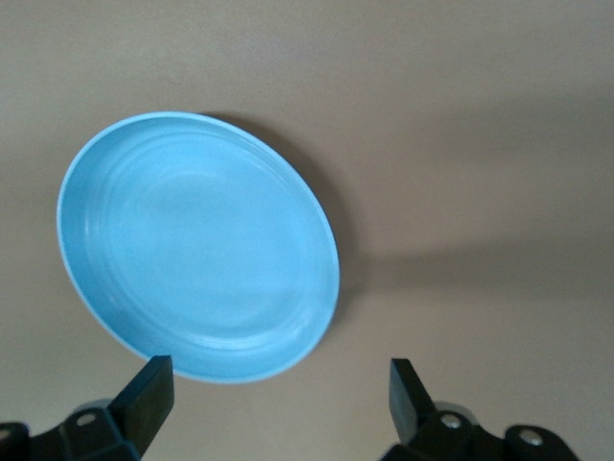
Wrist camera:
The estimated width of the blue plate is 7.9 in.
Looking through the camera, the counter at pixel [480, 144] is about 8.5 in away.
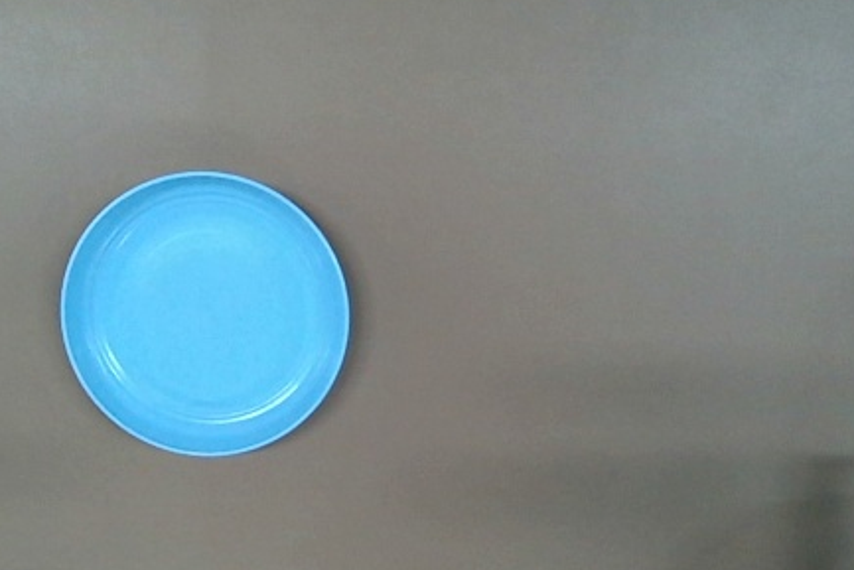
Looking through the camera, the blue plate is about 21.6 in away.
